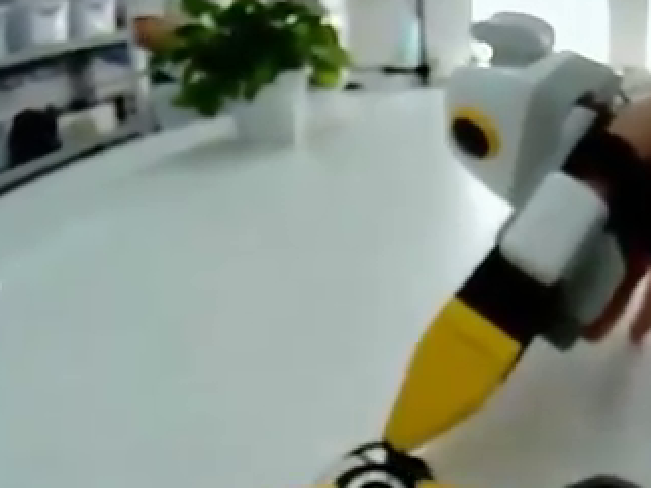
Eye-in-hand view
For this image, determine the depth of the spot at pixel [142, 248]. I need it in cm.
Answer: 36.7 centimetres.
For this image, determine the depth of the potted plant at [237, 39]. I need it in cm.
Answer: 65.2 centimetres.
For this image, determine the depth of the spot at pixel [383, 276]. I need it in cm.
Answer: 27.6 centimetres.
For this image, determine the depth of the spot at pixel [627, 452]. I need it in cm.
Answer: 12.4 centimetres.
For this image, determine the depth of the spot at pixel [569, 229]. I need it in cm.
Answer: 10.7 centimetres.
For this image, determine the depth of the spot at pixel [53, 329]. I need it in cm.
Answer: 25.3 centimetres.
